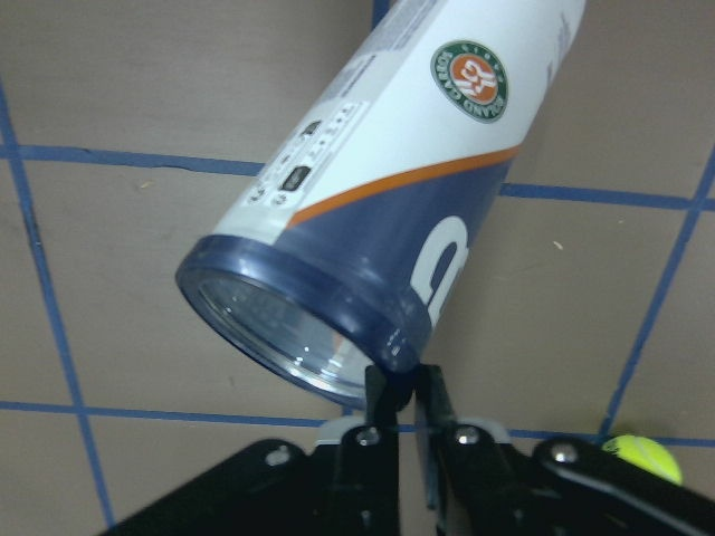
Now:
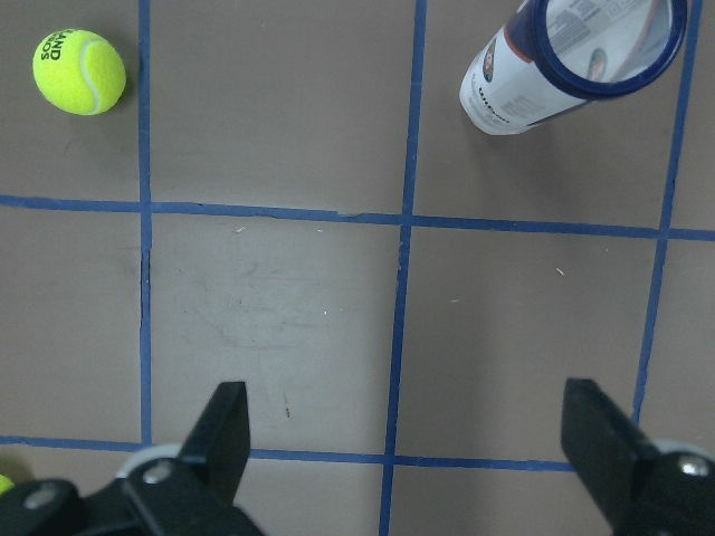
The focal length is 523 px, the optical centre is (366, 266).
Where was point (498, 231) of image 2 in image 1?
hidden
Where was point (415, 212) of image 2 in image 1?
hidden
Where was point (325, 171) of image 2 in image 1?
[254, 110]
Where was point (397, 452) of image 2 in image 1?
hidden
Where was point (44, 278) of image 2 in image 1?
out of view
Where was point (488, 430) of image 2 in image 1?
[452, 400]
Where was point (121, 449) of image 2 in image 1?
[49, 410]
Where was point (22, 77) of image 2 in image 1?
out of view
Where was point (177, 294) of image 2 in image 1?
[78, 258]
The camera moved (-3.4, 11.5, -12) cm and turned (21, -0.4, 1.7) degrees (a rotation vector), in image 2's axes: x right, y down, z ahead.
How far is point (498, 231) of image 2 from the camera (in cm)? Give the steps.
Match in image 1: hidden, so can't triangulate
Estimated depth ≈ 48.0 cm
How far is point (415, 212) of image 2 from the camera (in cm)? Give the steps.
Match in image 1: hidden, so can't triangulate
Estimated depth ≈ 47.6 cm
